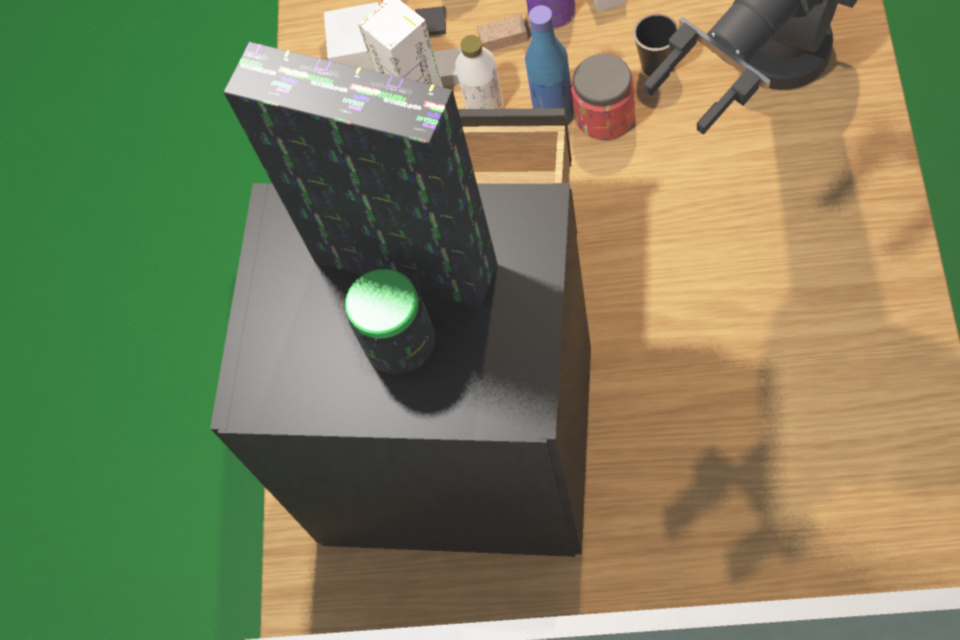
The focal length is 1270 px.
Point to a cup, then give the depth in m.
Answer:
(653, 40), 1.881 m

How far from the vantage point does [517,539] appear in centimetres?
154.7

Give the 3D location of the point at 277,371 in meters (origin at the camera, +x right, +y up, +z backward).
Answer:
(-0.204, -0.052, -1.283)

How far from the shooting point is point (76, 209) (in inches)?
105.57

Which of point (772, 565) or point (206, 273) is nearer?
point (772, 565)

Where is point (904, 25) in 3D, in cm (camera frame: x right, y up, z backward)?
(86.9, 60.3, -260.5)

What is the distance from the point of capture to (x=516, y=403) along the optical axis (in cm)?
123.5

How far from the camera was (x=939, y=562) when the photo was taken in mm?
1541

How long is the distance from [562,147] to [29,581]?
4.592 ft

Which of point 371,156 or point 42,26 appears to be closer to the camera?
point 371,156

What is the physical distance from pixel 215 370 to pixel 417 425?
1.320 metres

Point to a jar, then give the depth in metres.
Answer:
(603, 96), 1.771 metres

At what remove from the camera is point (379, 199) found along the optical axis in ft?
3.722

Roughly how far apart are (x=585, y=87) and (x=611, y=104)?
0.044m

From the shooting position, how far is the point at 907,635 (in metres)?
1.309

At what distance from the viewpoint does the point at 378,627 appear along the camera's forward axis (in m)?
1.597

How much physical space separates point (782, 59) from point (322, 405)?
941mm

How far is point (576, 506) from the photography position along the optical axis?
4.906 feet

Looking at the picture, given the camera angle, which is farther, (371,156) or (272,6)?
(272,6)
